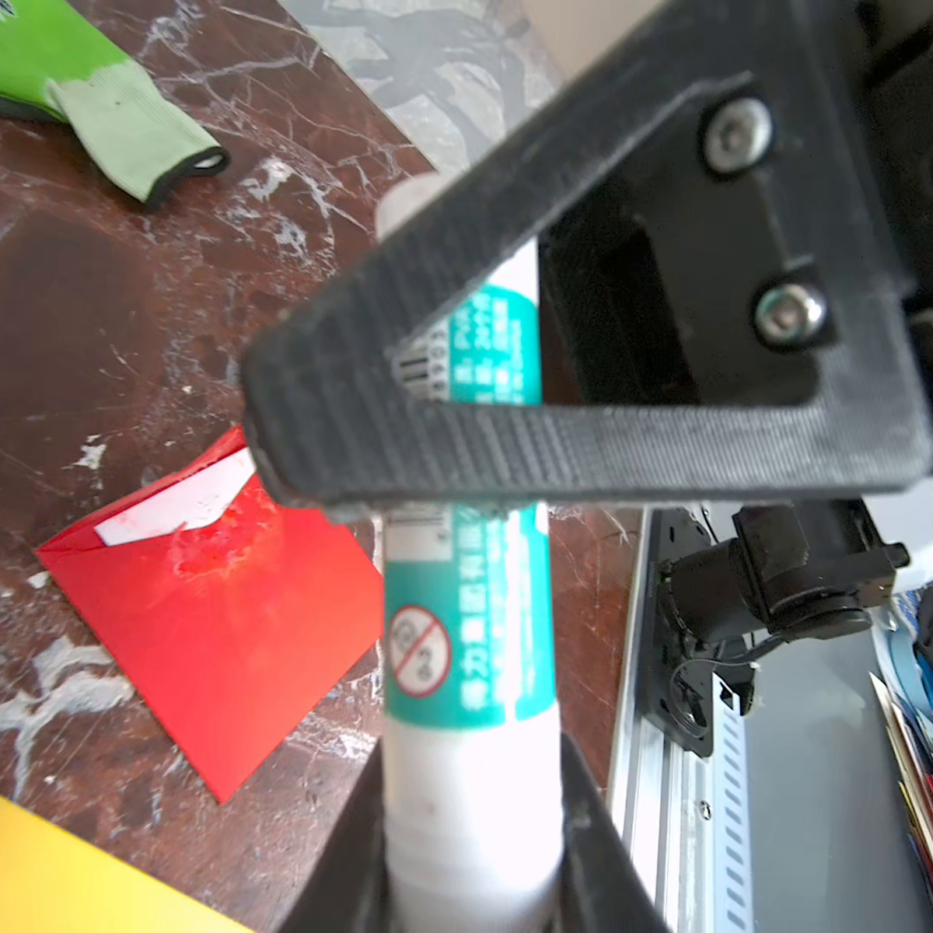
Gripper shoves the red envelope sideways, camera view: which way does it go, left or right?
left
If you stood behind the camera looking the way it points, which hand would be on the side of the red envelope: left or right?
left
